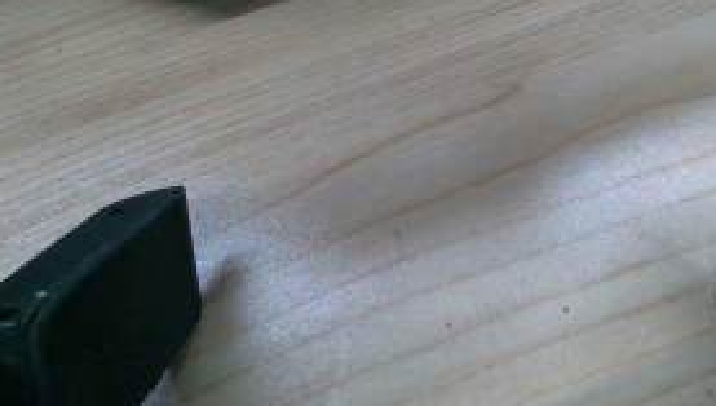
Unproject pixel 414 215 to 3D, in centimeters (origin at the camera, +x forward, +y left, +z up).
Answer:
(10.5, -1.1, -0.2)

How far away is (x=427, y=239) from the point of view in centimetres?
10.3

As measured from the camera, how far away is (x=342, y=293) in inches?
3.94

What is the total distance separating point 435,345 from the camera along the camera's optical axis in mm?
95

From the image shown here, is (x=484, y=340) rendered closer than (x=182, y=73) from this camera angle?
Yes

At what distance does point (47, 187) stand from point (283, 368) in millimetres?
59

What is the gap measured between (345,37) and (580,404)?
86 millimetres

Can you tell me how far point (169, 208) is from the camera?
0.077 m

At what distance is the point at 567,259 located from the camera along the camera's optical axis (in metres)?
0.099

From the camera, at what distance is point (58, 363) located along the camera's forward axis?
5.8 centimetres

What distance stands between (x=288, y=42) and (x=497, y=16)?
0.047m

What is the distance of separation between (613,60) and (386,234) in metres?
0.063

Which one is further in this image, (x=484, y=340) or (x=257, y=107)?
(x=257, y=107)

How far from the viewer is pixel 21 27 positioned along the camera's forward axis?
13.1 cm

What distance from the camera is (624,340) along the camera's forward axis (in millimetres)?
92

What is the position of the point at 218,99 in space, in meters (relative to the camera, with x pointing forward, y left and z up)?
(0.119, 0.029, 0.022)

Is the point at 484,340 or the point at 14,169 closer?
the point at 484,340

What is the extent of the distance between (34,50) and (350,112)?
0.238 ft

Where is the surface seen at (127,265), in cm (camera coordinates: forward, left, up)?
(6.9, 2.7, -0.7)

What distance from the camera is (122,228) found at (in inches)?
2.76
